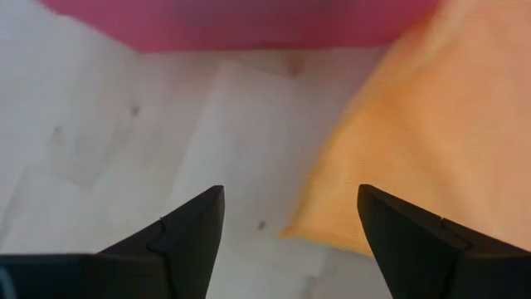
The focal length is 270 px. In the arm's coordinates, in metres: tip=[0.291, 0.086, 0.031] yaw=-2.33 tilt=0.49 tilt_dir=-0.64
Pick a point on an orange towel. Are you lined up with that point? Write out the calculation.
Orange towel: pixel (430, 141)
Where the gripper would land: (291, 196)
Gap right in the picture ≈ 0.077 m
Gap up in the picture ≈ 0.029 m
Picture right, in the arm's axes = (cos(yaw), sin(yaw)) = (cos(-2.33), sin(-2.33)) = (-0.688, -0.725)
Picture up, in the arm's axes = (-sin(yaw), cos(yaw)) = (0.725, -0.688)
Move = gap right · picture right + gap up · picture up = 0.077 · (-0.688, -0.725) + 0.029 · (0.725, -0.688) = (-0.032, -0.076) m
Goal = tip + move = (0.291, 0.086) + (-0.032, -0.076) = (0.259, 0.010) m
Length of the move = √((-0.032)² + (-0.076)²) = 0.082 m
Lined up (within 0.02 m)? 0.082 ≥ 0.02, so no
